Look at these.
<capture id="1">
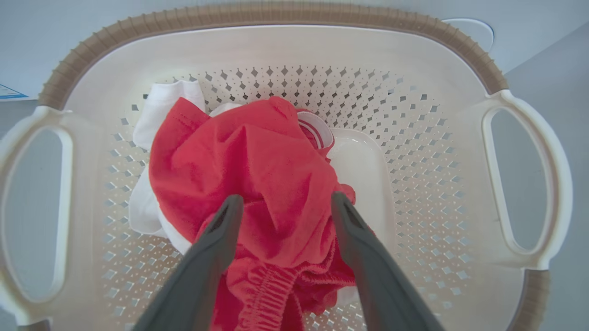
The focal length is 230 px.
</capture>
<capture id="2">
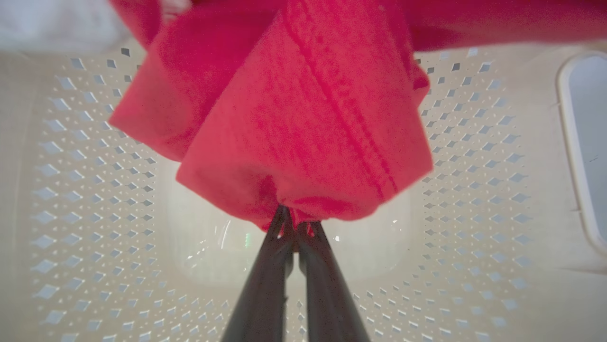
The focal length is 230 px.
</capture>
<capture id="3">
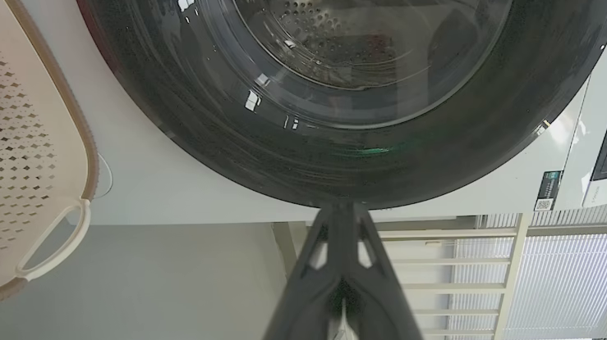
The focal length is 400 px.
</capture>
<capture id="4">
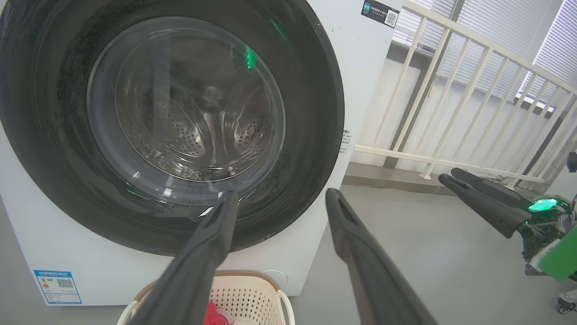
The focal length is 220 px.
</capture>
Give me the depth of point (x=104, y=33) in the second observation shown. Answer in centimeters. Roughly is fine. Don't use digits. Twelve centimetres
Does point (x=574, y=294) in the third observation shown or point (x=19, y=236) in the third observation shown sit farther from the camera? Point (x=574, y=294) in the third observation shown
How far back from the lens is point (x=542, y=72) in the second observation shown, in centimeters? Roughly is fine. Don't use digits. Ten centimetres
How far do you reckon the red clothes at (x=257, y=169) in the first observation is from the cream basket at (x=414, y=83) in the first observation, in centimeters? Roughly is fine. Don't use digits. Fifteen centimetres
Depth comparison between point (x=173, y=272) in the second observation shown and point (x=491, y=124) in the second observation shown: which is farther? Point (x=173, y=272) in the second observation shown
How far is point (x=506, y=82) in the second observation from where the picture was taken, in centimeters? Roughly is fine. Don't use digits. Eleven centimetres
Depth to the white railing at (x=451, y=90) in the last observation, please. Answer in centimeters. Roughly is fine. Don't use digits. One hundred forty centimetres
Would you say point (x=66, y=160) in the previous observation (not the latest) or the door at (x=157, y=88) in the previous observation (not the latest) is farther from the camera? Point (x=66, y=160) in the previous observation (not the latest)
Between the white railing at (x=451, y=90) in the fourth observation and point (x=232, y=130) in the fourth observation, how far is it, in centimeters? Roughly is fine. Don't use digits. One hundred fifty-nine centimetres
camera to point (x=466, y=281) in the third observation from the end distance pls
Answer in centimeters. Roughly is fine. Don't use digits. Thirteen centimetres
